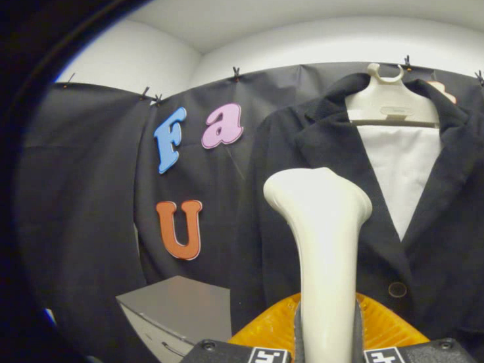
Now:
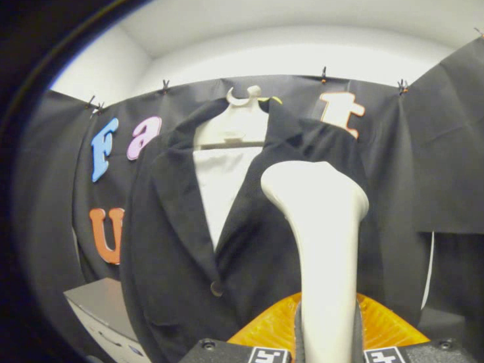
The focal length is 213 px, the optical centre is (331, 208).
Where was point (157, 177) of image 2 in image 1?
[308, 153]
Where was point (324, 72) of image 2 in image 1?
[407, 60]
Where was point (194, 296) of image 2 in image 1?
hidden
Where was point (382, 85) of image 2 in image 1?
[464, 75]
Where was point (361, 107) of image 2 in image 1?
[452, 96]
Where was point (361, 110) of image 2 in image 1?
[453, 99]
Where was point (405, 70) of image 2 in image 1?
[478, 61]
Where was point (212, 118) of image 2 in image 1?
[356, 93]
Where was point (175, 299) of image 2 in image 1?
hidden
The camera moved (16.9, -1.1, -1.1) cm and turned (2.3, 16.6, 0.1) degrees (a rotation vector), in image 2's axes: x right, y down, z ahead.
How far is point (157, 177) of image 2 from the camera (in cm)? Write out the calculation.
In image 1: (308, 153)
Lens distortion: too large to triangulate
Estimated depth ≈ 23.1 cm
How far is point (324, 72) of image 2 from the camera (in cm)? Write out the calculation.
In image 1: (407, 60)
Lens distortion: too large to triangulate
Estimated depth ≈ 79.4 cm
